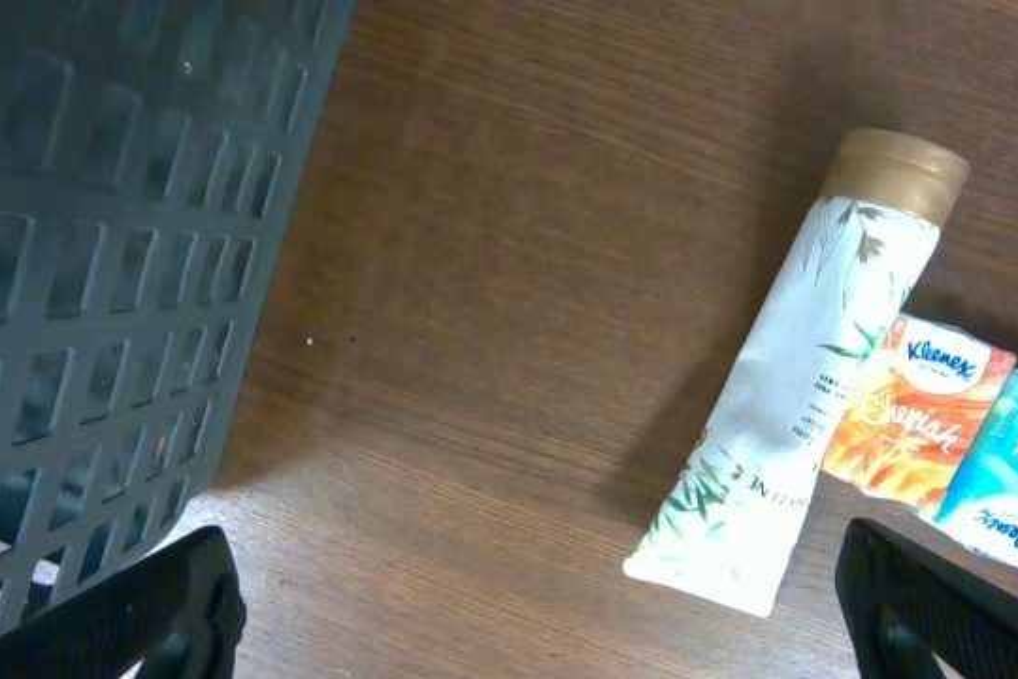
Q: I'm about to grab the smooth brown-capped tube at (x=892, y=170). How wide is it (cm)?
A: 3 cm
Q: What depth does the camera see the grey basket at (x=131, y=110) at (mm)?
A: 164 mm
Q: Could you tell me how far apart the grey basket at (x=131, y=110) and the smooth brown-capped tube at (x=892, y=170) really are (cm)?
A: 25 cm
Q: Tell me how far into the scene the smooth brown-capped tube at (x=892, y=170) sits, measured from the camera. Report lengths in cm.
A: 23 cm
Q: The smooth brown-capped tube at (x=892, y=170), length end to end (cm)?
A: 5 cm
